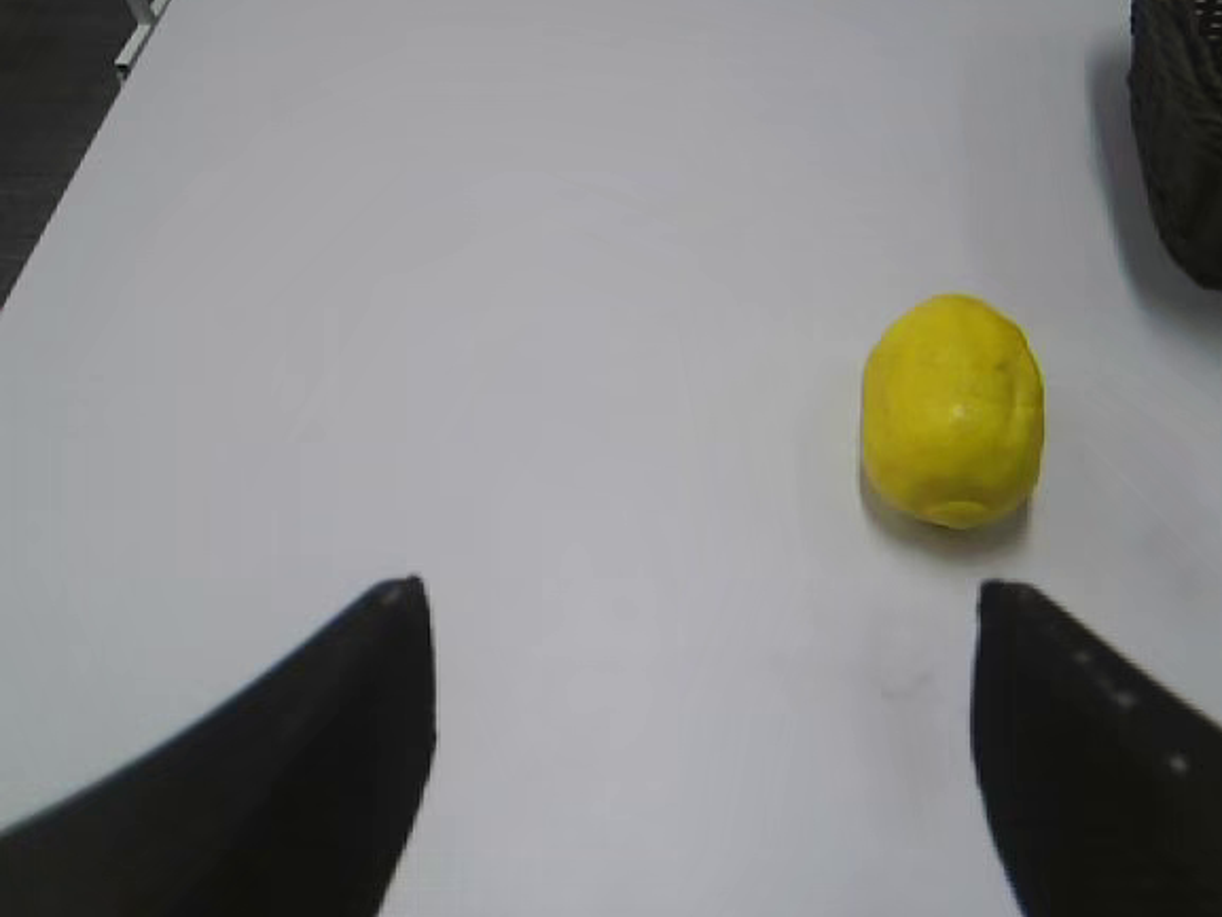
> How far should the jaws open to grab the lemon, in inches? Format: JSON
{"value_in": 2.4}
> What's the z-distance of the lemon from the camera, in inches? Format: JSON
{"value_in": 13.3}
